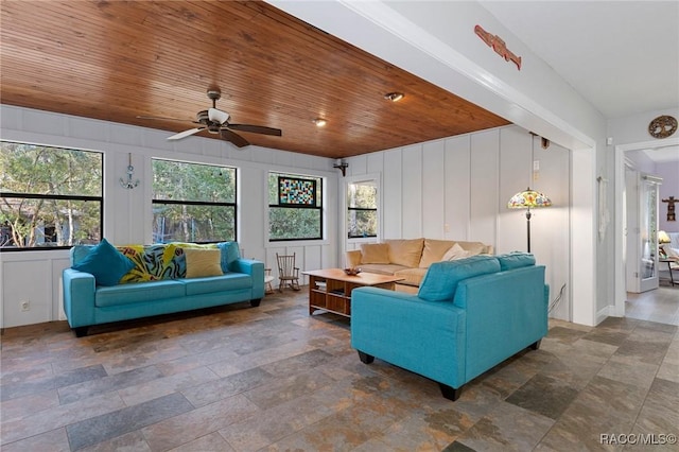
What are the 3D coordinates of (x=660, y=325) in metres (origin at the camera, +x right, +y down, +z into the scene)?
(3.80, 1.17, 4.20)

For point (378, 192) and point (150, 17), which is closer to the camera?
point (150, 17)

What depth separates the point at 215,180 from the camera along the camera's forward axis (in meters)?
5.86

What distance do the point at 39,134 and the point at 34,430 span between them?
365 cm

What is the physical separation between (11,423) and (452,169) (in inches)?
216

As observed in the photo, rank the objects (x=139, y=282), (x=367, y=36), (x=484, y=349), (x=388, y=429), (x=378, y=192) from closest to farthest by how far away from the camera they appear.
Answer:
(x=367, y=36), (x=388, y=429), (x=484, y=349), (x=139, y=282), (x=378, y=192)

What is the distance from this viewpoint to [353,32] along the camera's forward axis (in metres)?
1.62

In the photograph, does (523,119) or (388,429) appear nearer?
(388,429)

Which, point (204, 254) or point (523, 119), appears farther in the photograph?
point (204, 254)

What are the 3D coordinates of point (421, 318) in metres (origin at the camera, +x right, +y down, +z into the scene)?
(0.58, 0.66, 2.52)

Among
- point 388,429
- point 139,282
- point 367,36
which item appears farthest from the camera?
point 139,282

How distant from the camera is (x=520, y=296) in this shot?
3.00 m

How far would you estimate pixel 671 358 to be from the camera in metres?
3.20

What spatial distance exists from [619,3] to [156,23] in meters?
3.06

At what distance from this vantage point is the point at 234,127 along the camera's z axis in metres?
3.47

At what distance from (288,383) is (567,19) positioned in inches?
129

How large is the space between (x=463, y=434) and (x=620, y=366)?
193 centimetres

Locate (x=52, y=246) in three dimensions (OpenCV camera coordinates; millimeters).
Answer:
(-3610, 260, 4457)

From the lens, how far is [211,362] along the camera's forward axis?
10.2 ft

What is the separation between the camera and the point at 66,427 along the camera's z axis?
2133mm

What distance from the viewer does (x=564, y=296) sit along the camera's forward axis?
447 centimetres

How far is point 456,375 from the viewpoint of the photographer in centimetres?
234

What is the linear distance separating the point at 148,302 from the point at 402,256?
144 inches
